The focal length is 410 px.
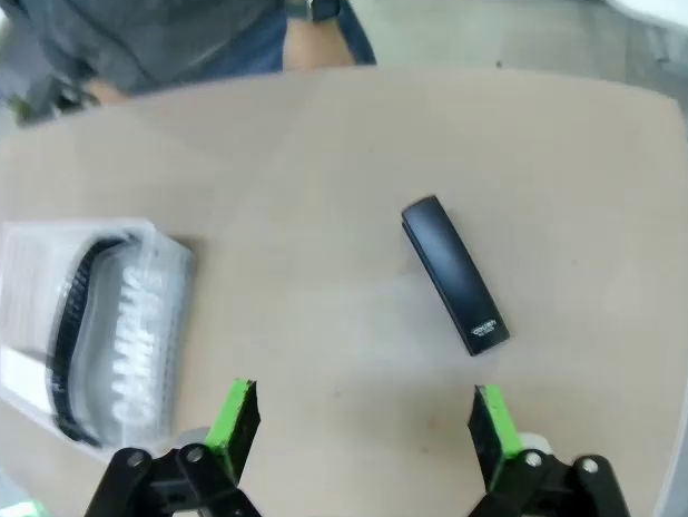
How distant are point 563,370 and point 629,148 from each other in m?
0.164

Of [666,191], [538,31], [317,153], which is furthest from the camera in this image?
[538,31]

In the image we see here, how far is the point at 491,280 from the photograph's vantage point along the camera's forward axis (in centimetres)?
25.4

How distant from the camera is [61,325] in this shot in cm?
24.0

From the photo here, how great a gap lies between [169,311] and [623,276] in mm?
331

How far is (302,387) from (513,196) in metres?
0.198

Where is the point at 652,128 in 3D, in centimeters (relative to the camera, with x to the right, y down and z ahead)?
(23.1, -9.9, 22.9)

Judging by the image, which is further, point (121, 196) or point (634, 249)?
point (121, 196)

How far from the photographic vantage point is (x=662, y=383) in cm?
19.9

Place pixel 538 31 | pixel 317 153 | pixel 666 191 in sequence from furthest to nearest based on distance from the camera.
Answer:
pixel 538 31
pixel 317 153
pixel 666 191

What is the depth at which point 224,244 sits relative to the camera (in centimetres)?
32.2

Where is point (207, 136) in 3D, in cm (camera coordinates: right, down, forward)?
(-12.5, -11.3, 34.9)

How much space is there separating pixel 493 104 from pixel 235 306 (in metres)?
0.250

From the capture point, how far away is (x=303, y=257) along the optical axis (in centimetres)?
29.8

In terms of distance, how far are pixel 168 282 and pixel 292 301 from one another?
9.9cm

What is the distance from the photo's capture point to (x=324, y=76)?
1.056 ft

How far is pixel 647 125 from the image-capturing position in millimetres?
231

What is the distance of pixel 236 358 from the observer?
11.73 inches

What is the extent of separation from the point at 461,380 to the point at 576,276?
10.1 cm

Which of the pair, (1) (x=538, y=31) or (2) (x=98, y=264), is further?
(1) (x=538, y=31)

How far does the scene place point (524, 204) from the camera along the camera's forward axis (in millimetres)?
254

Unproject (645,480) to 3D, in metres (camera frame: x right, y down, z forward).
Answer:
(0.206, 0.147, 0.188)

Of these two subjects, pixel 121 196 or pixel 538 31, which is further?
pixel 538 31
